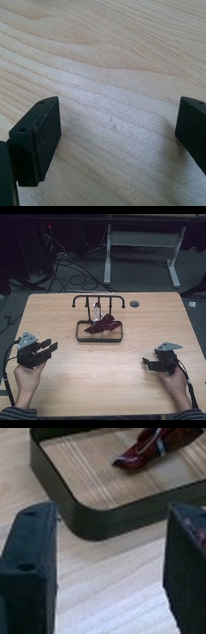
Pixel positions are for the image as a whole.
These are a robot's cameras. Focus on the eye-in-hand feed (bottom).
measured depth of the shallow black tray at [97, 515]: 25.8 cm
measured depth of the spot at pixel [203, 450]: 34.7 cm
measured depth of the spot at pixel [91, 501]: 28.8 cm
